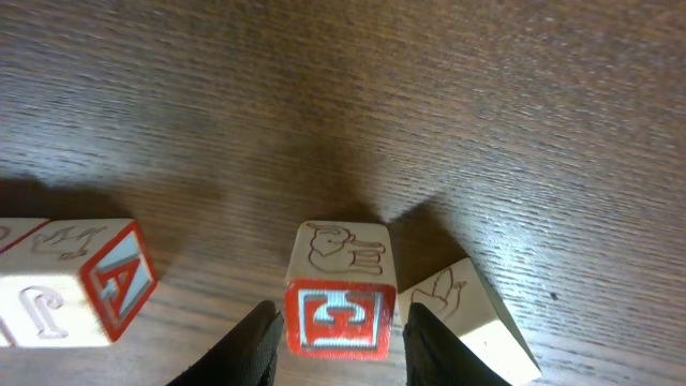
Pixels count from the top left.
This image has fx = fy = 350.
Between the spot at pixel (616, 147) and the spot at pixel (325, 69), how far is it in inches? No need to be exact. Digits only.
4
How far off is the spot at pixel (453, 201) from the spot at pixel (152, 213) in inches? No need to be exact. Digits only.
4
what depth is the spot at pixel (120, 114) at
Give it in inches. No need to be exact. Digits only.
4
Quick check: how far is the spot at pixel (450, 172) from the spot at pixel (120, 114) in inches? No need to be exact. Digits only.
4
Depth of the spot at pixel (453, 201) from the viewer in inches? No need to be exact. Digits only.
4
